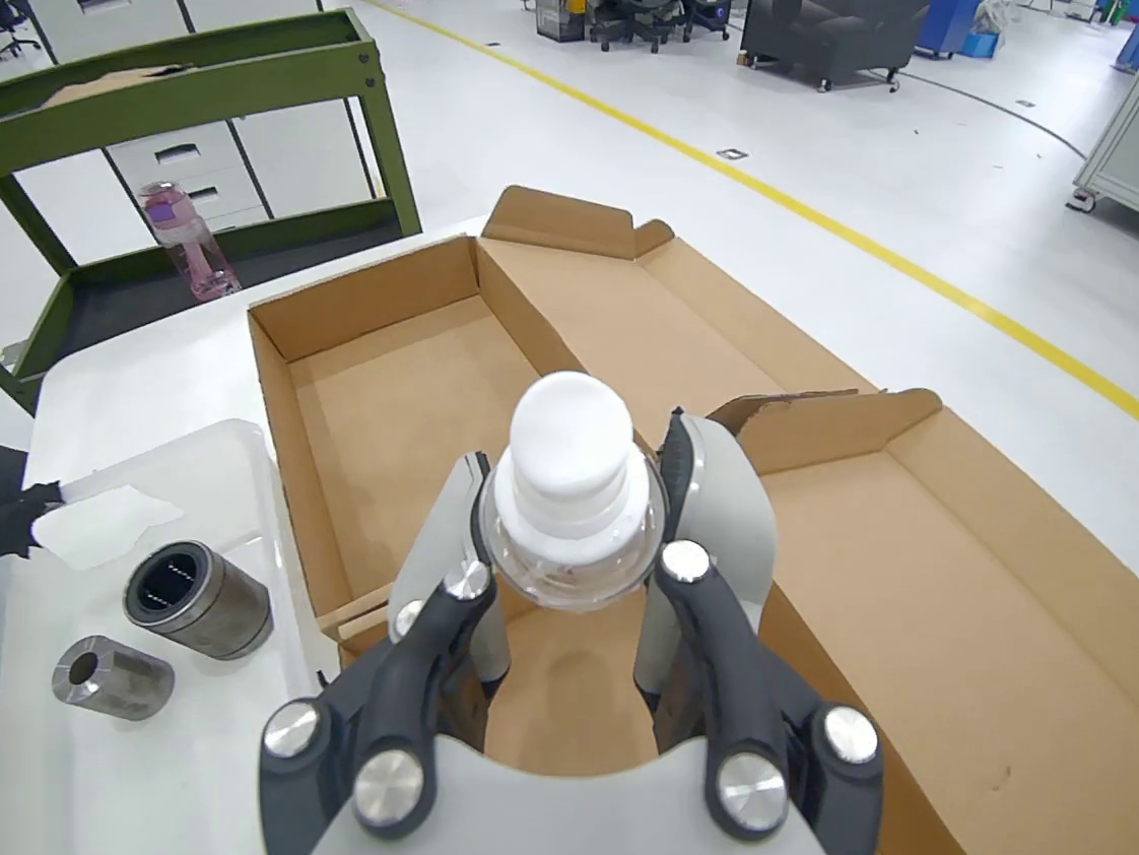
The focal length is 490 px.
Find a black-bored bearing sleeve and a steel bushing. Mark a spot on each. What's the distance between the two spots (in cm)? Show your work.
Black-bored bearing sleeve: pixel (198, 601), depth: about 25.7 cm
Steel bushing: pixel (112, 676), depth: about 25.3 cm
Offset in the image plane: about 6.8 cm
Depth offset = 25.7 - 25.3 = 0.4 cm
Total distance = sqrt(offset in the image plane^2 + depth offset^2) = sqrt(6.8^2 + 0.4^2) = 6.8 cm
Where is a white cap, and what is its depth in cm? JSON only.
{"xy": [574, 477], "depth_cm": 7.6}
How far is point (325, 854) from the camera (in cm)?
5.1
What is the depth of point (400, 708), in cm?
6.6
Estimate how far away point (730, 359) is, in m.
0.461
